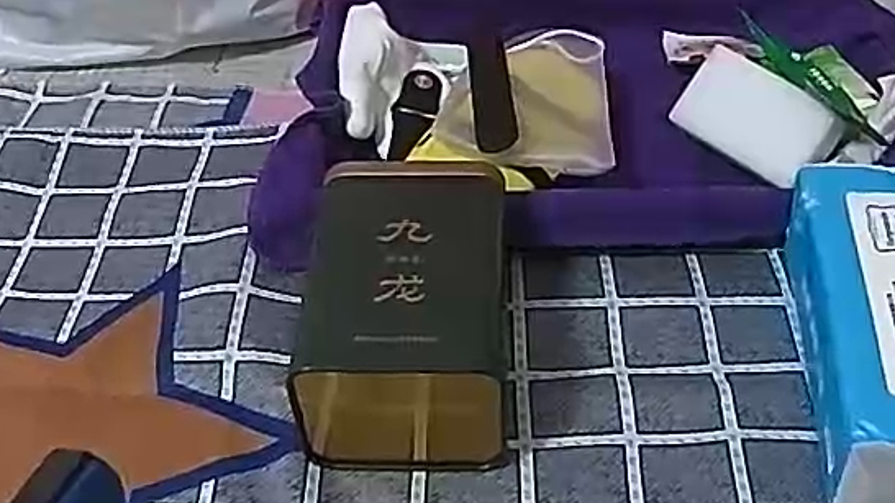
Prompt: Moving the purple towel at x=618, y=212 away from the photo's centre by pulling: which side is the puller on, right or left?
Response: right

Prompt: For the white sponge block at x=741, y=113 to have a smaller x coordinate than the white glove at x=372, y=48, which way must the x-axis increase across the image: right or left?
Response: left

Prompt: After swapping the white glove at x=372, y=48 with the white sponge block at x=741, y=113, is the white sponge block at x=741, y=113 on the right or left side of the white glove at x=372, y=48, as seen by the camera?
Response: left

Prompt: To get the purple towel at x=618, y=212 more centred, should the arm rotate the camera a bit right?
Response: yes

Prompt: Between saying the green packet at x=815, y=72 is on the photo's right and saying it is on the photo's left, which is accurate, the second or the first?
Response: the first

